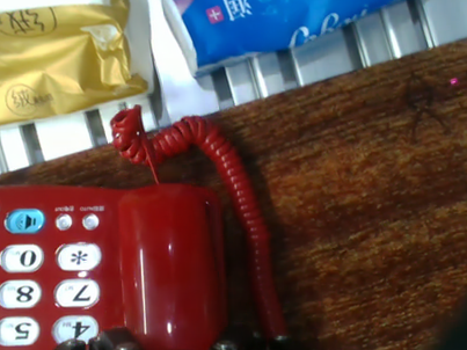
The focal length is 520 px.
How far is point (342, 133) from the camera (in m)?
0.30
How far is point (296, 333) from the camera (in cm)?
30.6
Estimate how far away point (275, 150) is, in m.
0.31
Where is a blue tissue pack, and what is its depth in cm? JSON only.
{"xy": [245, 19], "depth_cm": 27.2}
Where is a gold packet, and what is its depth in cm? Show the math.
Pixel: (34, 65)
Opposite edges: (2, 14), (28, 119)
Apparent span = sqrt((28 - 2)**2 + (119 - 14)**2) = 108 px
Physical span ~ 5.7 cm
Distance from the camera = focal length * physical span / apparent span = 520 * 5.7 / 108 = 27.4 cm
